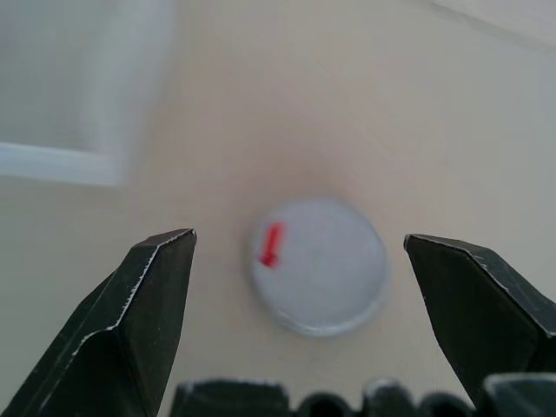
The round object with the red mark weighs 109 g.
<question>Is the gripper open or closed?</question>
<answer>Open</answer>
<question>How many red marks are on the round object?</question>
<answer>One</answer>
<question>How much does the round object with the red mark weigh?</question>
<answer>The round object with the red mark weighs 109 g.</answer>
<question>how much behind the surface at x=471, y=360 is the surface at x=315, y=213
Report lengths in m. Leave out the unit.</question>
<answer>0.08</answer>
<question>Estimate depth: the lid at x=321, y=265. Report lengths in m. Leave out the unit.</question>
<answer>0.14</answer>
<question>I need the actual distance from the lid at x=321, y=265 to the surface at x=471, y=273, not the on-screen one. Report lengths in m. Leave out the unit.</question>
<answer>0.07</answer>
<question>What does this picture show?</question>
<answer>A round, pale grey disc with a red mark lies on a beige surface between two black gripper fingers, with part of a whitish object at the upper left.</answer>
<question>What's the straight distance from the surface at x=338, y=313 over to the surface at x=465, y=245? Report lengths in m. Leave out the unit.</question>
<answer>0.06</answer>
